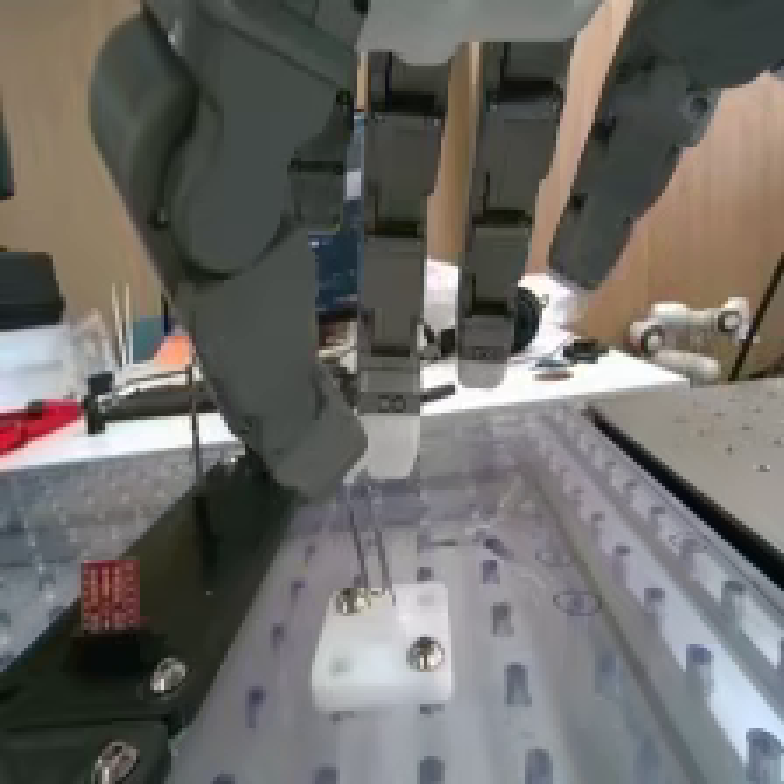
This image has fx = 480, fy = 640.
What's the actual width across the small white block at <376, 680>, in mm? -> Around 39 mm
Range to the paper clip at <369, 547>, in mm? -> Around 208 mm
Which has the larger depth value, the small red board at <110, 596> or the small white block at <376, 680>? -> The small red board
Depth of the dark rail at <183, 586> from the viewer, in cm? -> Around 18.3 cm
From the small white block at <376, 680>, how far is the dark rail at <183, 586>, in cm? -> Around 9.2 cm
